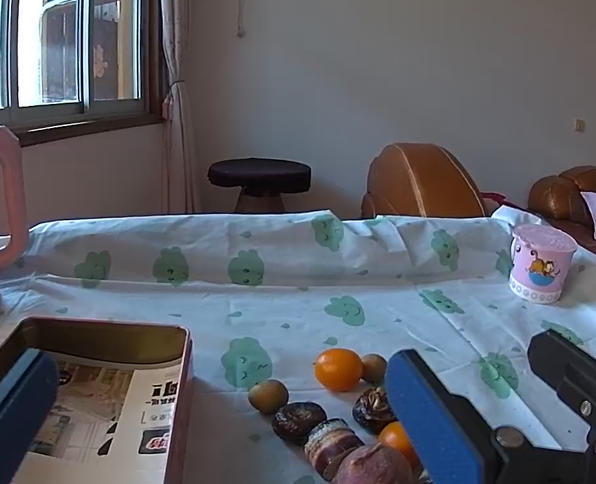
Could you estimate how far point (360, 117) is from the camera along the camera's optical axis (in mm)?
2499

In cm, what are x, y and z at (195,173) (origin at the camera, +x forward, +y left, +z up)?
(247.6, 65.1, 44.2)

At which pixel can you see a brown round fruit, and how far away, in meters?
(370, 483), 0.181 meters

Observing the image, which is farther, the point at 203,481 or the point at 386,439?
the point at 386,439

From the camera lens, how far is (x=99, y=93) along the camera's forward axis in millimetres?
1796

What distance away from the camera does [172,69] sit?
7.074 feet

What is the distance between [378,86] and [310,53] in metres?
0.490

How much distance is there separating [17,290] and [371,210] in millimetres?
1947

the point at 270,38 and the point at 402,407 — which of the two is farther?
the point at 270,38

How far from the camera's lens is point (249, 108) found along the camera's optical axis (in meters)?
2.520

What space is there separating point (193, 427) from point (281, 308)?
0.194m

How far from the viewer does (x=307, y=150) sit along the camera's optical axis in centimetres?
259.2

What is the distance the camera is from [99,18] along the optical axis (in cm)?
166.9

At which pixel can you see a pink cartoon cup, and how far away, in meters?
(541, 270), 0.464 meters

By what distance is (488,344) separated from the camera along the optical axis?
1.238 ft

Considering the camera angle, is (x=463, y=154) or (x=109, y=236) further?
(x=463, y=154)

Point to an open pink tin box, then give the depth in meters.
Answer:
[95, 445], 0.219 meters

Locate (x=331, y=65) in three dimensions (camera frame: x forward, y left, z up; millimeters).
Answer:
(2408, -256, 1134)

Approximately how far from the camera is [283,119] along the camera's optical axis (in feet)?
8.323

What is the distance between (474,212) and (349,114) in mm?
1403

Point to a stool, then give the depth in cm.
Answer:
(259, 179), 212.1 cm
